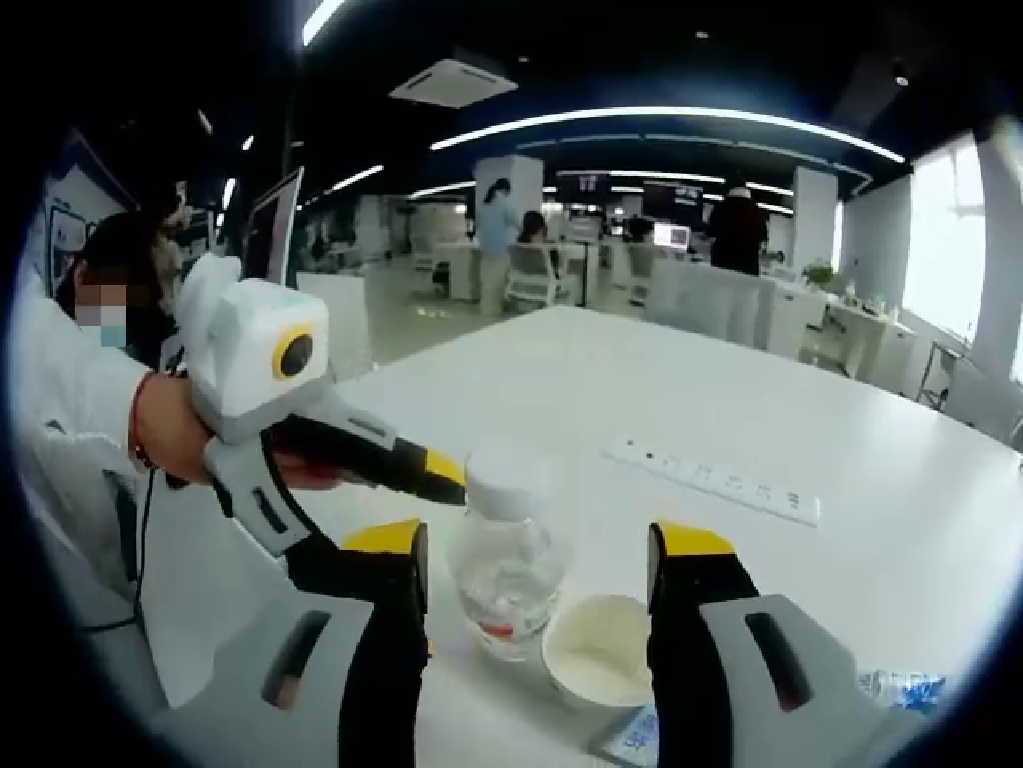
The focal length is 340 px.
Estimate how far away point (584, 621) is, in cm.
14.3
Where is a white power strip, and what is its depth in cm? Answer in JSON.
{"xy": [712, 479], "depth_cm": 34.4}
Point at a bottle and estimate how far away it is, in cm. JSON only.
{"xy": [505, 560], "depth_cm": 12.2}
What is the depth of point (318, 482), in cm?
16.9
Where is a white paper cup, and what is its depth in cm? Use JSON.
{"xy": [595, 640], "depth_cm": 13.3}
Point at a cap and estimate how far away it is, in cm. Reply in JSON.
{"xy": [509, 480], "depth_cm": 11.2}
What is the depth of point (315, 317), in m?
0.132
